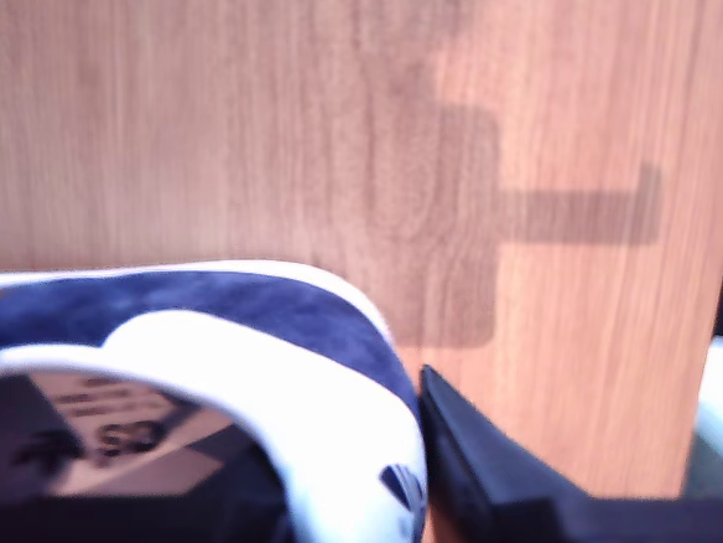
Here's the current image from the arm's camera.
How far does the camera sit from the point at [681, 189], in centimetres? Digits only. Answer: 15.4
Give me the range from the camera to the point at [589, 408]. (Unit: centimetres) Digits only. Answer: 16.9
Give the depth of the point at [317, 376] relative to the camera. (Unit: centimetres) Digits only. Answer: 9.2
